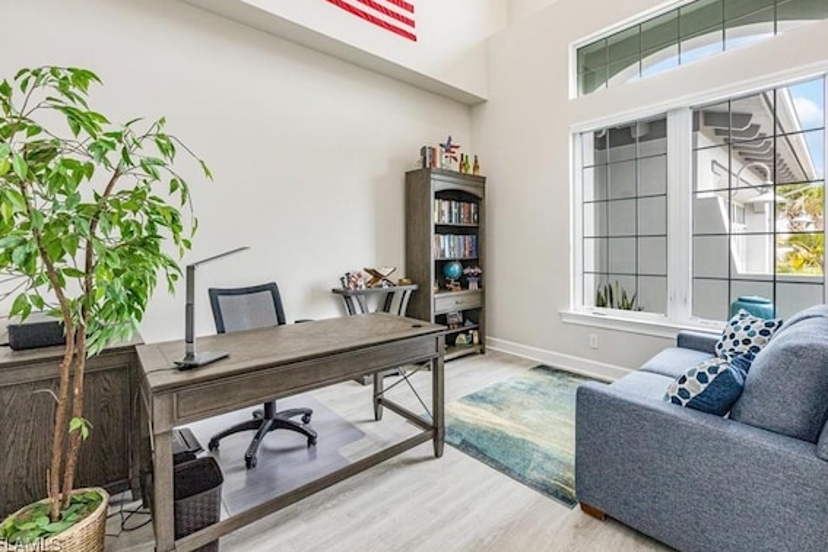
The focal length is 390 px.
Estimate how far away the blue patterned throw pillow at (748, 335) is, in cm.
217.2
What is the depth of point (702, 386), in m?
1.532
